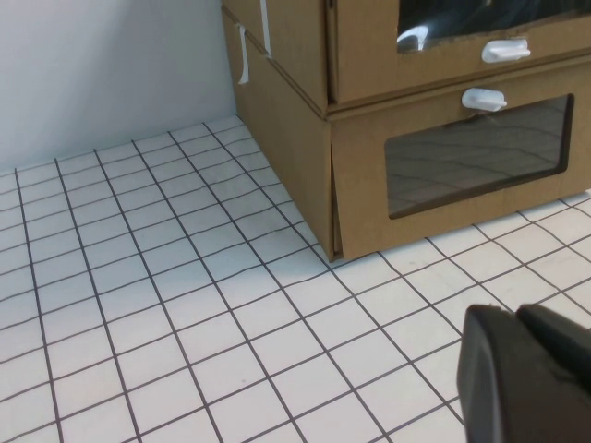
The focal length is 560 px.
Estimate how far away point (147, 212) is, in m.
0.597
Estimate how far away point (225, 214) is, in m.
0.581
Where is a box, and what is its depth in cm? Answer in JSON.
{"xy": [339, 54], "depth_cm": 39.0}
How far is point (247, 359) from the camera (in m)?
0.426
